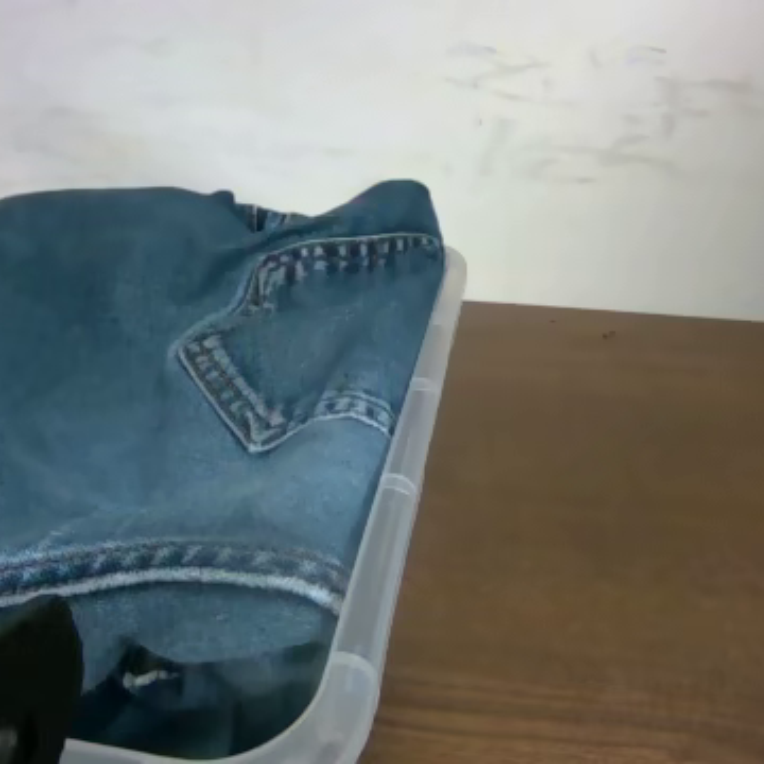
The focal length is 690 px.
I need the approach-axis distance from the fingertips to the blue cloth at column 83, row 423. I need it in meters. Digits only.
0.121
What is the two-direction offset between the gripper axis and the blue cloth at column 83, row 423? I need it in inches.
4.1 to the left / 1.3 down
